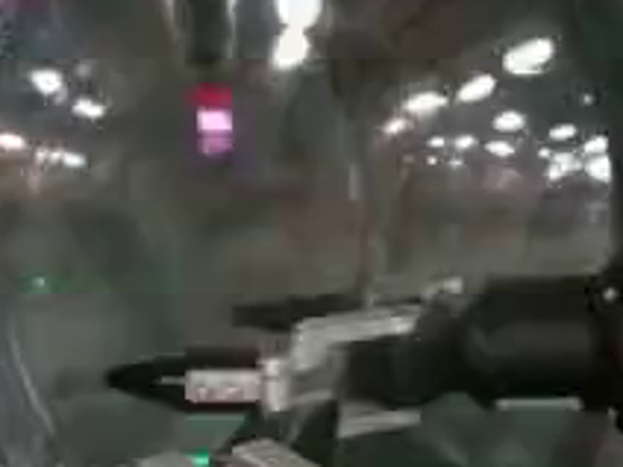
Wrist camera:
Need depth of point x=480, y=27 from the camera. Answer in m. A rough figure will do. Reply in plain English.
Looks like 0.54 meters.
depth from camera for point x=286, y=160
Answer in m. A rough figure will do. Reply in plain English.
Point x=286, y=160 sits about 0.51 meters away.
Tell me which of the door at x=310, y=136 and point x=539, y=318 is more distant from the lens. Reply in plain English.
The door at x=310, y=136, it's more distant.
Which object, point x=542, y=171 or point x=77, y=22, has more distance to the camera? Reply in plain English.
Point x=542, y=171 sits farther back.
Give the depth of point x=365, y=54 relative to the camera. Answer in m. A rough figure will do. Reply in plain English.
Close to 0.53 meters.
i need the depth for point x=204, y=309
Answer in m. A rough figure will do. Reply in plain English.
Around 0.50 meters.
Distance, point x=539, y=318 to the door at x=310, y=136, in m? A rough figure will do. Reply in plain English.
I'd say 0.22 meters.
